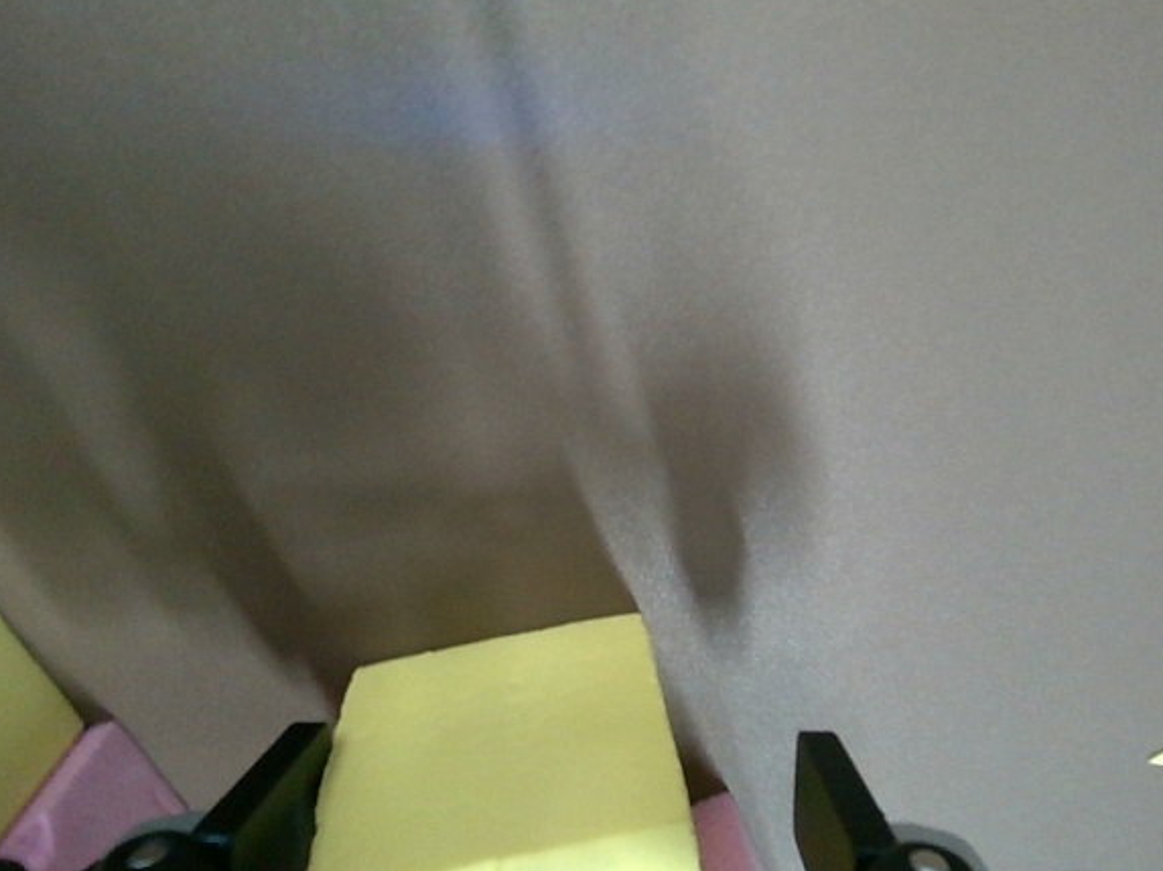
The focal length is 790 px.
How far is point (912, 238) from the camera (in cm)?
14.4
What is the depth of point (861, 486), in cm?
16.2
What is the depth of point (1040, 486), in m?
0.166
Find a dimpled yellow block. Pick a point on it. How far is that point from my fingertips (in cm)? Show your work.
Where the fingertips would meet: pixel (565, 771), depth: about 16.4 cm
Dimpled yellow block: pixel (502, 811), depth: about 12.5 cm
Ahead = object depth - fingertip depth = 12.5 - 16.4 = -3.9 cm
Right of the fingertips: about -0.8 cm
Down from the fingertips: about -0.9 cm
Total distance = sqrt(ahead^2 + right^2 + down^2) = sqrt((-3.9)^2 + (-0.8)^2 + (-0.9)^2) = 4.1 cm
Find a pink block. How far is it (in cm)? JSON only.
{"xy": [106, 788], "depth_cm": 15.8}
